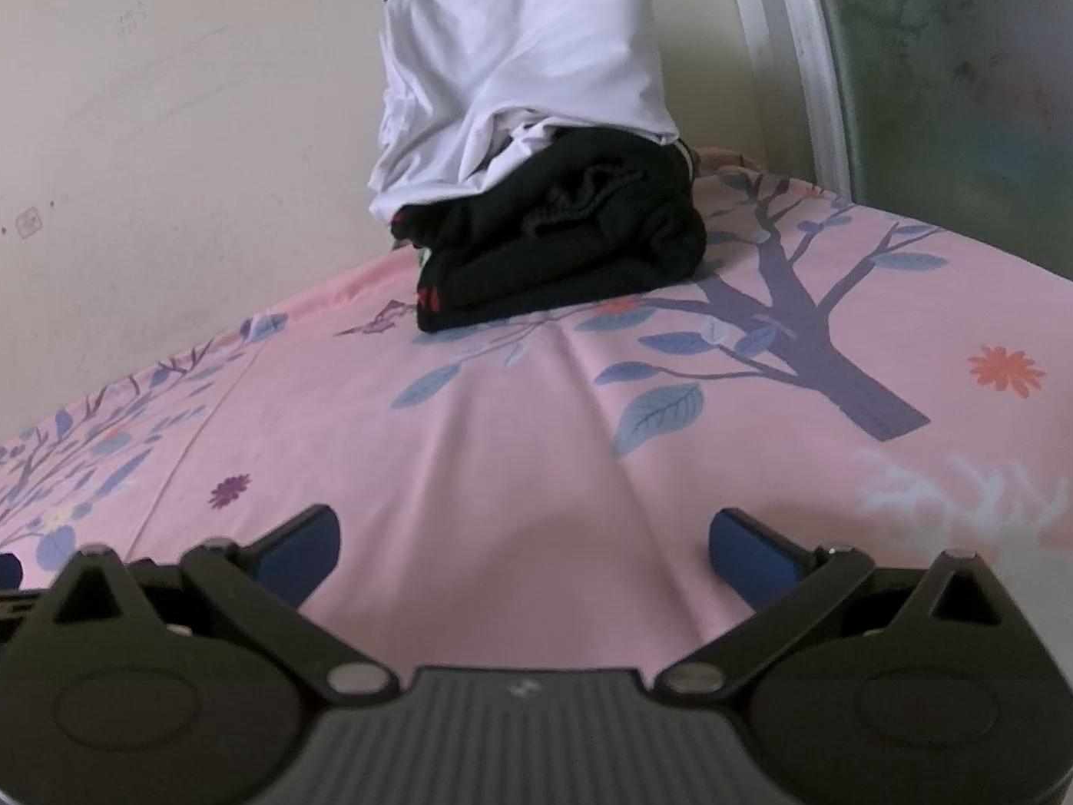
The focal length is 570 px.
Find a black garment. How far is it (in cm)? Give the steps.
Position in the image: (597, 217)
Opposite edges: (534, 156), (562, 306)
Span in the image = sqrt((562 - 534)^2 + (306 - 156)^2) = 153 px
Real span: about 7.9 cm
Depth = focal length * real span / span in the image = 570 * 7.9 / 153 = 29.4 cm
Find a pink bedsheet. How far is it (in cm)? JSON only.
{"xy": [884, 384], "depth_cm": 17.8}
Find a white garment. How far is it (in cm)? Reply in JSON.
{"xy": [508, 51], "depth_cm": 27.1}
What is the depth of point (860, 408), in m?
0.172
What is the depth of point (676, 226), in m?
0.281
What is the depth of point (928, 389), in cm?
16.8
